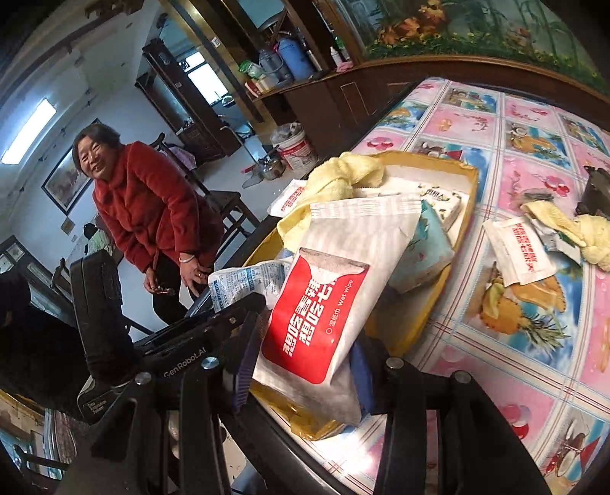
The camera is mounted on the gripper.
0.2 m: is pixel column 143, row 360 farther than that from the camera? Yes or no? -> no
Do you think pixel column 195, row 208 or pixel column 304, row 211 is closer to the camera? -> pixel column 304, row 211
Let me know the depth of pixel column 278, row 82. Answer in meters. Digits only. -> 1.384
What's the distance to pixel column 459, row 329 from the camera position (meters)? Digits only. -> 0.155
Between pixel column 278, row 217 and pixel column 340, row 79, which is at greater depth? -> pixel column 340, row 79
